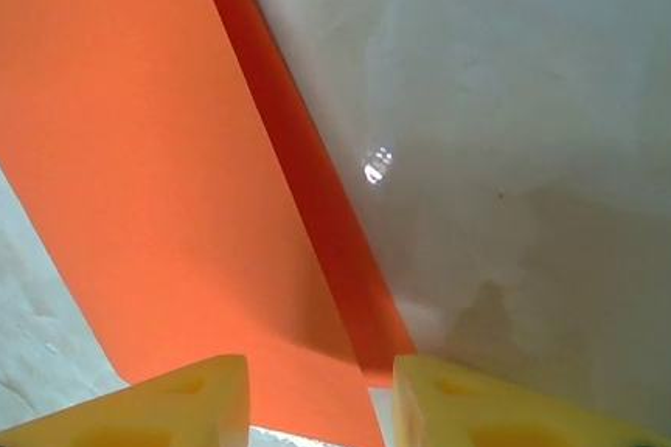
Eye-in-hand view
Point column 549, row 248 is 0 cm above the table.
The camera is 7 cm above the table.
